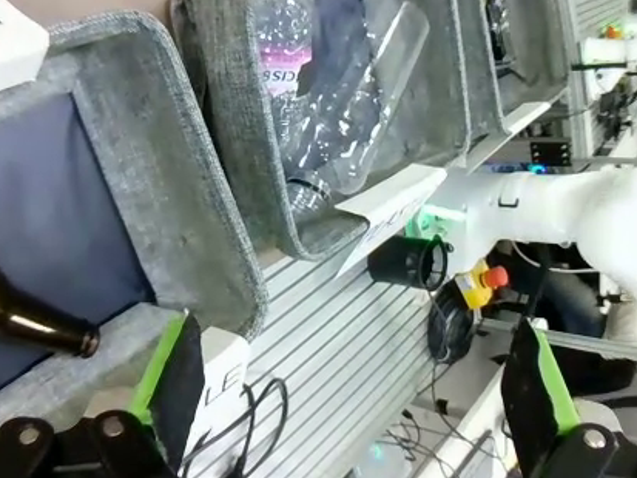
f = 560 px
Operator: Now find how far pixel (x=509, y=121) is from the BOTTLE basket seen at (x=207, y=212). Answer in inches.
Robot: 18.2
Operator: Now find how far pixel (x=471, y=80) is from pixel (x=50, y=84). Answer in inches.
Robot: 18.0
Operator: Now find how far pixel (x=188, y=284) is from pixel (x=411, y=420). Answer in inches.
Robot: 25.2
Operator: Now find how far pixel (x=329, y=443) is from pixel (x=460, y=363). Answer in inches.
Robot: 14.7
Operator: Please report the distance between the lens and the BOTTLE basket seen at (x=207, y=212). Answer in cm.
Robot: 36.2
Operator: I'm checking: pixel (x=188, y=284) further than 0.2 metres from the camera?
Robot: Yes.
